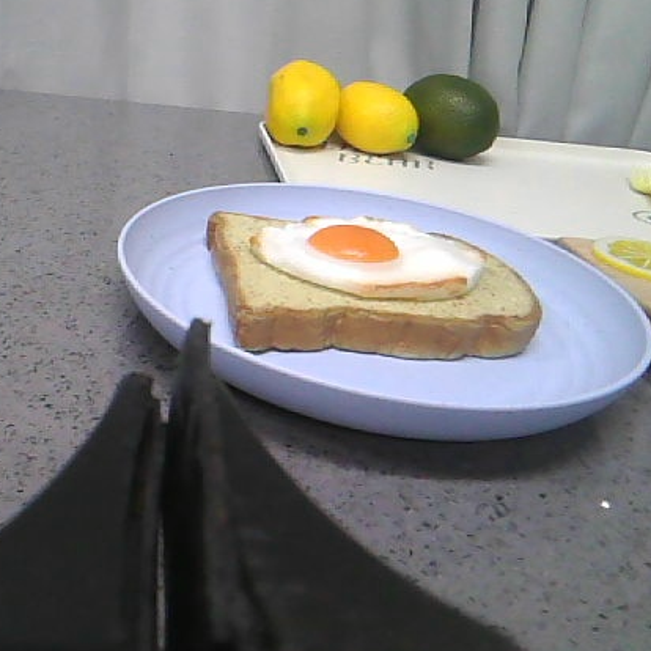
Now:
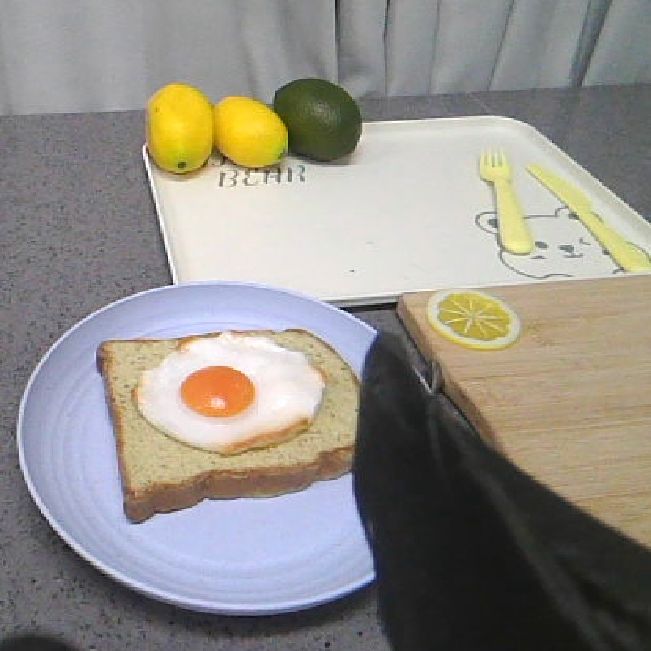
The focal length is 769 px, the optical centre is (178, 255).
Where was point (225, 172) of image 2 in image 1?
[345, 154]
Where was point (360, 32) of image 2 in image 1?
[495, 59]
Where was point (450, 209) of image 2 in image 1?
[602, 205]
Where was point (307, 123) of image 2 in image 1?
[442, 111]
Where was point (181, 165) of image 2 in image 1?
[301, 132]
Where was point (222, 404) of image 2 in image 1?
[360, 253]
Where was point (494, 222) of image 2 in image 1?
out of view
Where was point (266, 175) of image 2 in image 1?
[390, 161]
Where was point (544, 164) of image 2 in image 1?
out of view
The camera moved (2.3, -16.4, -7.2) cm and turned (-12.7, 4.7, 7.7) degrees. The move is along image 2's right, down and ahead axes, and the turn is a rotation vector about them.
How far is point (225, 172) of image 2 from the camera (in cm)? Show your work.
In image 1: (345, 154)
Lens distortion: small
With the camera's turn undone = (345, 154) rotated by (12.7, -4.7, -7.7) degrees = (260, -43)
Shift in y = -43 - 172 = -215 px
Pixels from centre = -43 - 255 = -298 px
Depth = (focal length * move down - pixels from centre * move ahead) / shift = (769 * (-16.4) - (-298) * (-7.2)) / (-215) = (-12611.6 - 2145.6) / (-215) = -14757.2 / (-215) = 68.6 cm
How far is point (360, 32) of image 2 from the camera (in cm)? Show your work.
In image 1: (495, 59)
Lens distortion: small
With the camera's turn undone = (495, 59) rotated by (12.7, -4.7, -7.7) degrees = (406, -168)
Shift in y = -168 - 32 = -200 px
Pixels from centre = -168 - 255 = -423 px
Depth = (focal length * move down - pixels from centre * move ahead) / shift = (769 * (-16.4) - (-423) * (-7.2)) / (-200) = (-12611.6 - 3045.6) / (-200) = -15657.2 / (-200) = 78.3 cm
